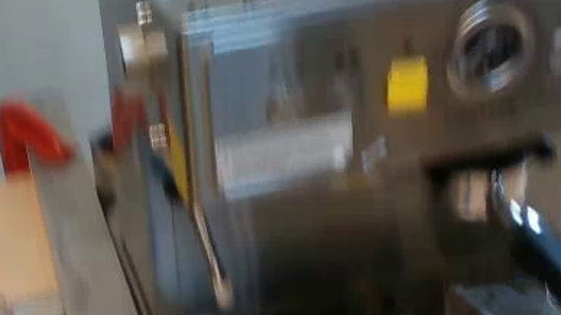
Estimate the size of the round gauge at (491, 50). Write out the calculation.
Real span ≈ 4.6 cm
Endpoints: (480, 96), (504, 5)
Apparent span = √((504 − 480)² + (96 − 5)²) = 94 px
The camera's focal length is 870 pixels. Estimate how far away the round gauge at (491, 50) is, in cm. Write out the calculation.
Distance = focal length × real span / apparent span = 870 × 4.6 / 94 = 42.6 cm
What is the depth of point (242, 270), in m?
0.595
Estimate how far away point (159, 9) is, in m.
0.413
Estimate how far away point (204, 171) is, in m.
0.414
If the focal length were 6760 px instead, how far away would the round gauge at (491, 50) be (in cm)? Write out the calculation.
Distance = focal length × real span / apparent span = 6760 × 4.6 / 94 = 330.8 cm
